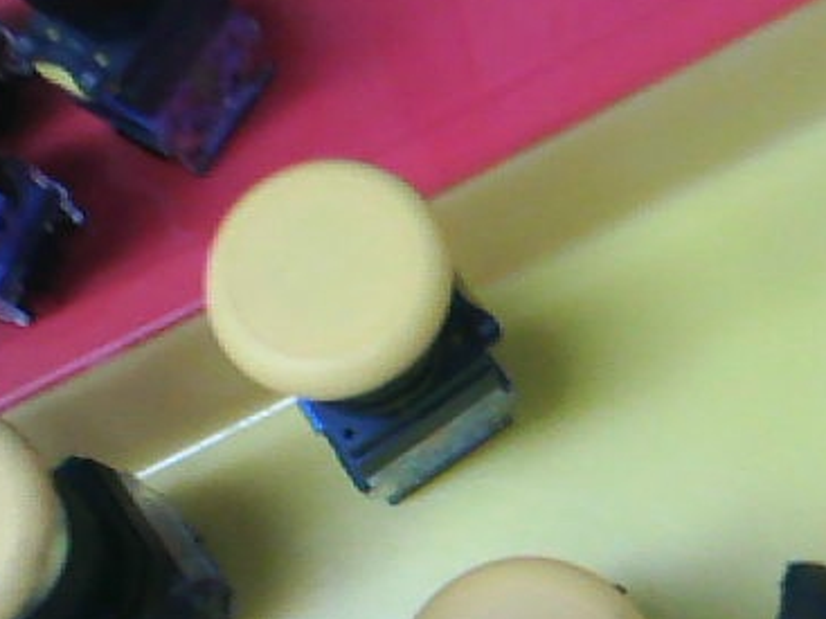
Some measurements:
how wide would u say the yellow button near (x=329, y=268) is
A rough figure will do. 37 millimetres.
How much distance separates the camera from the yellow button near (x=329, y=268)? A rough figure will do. 170 millimetres.
